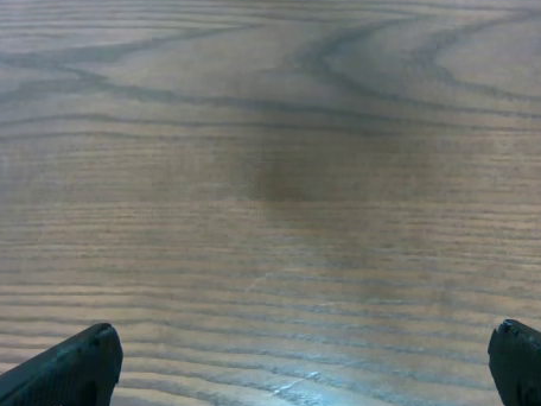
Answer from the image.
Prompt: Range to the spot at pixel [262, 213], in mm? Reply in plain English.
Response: The camera sees the spot at pixel [262, 213] at a depth of 283 millimeters.

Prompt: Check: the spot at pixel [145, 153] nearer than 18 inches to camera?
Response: Yep.

